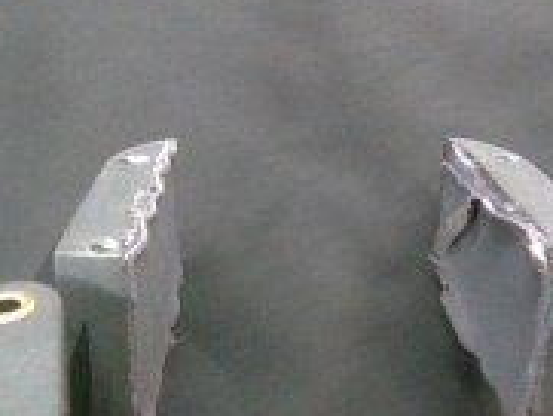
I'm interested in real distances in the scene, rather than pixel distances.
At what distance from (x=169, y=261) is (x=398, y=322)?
49 mm

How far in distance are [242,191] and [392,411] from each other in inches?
2.02

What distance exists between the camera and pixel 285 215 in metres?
0.13

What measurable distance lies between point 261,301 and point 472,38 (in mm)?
75

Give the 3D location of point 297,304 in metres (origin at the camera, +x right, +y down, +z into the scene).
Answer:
(0.004, 0.018, 0.125)

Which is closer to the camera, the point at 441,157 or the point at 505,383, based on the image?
the point at 505,383

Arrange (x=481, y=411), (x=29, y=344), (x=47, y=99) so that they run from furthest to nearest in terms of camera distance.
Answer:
(x=47, y=99)
(x=481, y=411)
(x=29, y=344)

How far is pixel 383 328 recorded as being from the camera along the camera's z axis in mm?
121

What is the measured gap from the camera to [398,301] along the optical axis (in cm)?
12.2

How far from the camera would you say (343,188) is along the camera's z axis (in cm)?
13.4

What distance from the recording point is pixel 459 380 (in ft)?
0.37

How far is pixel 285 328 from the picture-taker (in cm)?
12.3

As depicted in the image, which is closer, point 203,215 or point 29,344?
point 29,344

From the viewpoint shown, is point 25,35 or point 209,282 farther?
point 25,35

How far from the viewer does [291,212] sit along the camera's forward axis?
13.4 centimetres

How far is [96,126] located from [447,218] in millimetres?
86

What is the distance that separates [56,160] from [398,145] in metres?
0.07

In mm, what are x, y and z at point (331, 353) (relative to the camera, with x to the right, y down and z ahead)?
(10, 25, 120)

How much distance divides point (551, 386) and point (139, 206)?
51mm

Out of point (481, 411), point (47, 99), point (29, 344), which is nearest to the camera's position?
point (29, 344)

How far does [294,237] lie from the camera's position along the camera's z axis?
0.13 meters

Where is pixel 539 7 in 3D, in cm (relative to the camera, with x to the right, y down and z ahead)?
(5.9, -4.5, 14.8)

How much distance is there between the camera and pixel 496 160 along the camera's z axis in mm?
93
